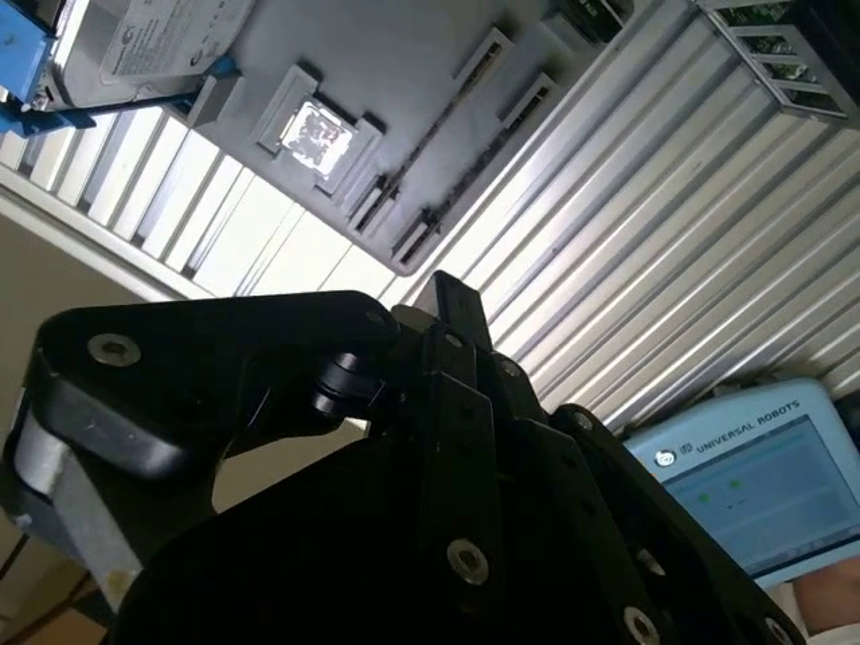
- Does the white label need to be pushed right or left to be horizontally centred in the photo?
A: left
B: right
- B
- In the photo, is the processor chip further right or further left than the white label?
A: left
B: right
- B
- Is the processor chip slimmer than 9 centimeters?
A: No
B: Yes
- B
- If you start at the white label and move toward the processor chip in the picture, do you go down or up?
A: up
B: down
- B
